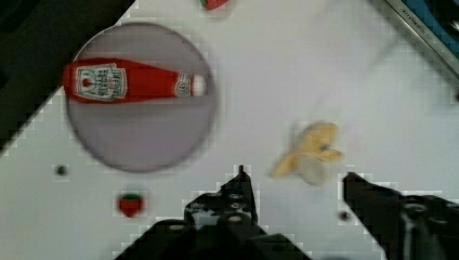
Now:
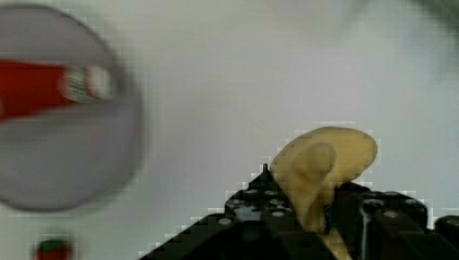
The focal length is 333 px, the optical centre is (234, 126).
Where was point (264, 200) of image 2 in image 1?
on the gripper
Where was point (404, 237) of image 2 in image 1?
on the gripper
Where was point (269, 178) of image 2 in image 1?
on the gripper
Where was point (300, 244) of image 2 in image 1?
on the gripper
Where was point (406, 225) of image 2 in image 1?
on the gripper
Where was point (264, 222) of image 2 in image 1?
on the gripper
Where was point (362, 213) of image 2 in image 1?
on the gripper
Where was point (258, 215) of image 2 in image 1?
on the gripper
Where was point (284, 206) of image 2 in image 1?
on the gripper
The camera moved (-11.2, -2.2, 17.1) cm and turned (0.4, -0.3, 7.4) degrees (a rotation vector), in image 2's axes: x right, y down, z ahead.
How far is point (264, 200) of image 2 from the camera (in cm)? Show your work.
Same point in image 1: it moves with the camera, so can't triangulate
Depth by eye ≈ 13.1 cm
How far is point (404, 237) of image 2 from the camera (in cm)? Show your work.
Same point in image 1: it moves with the camera, so can't triangulate
Depth by eye ≈ 9.3 cm
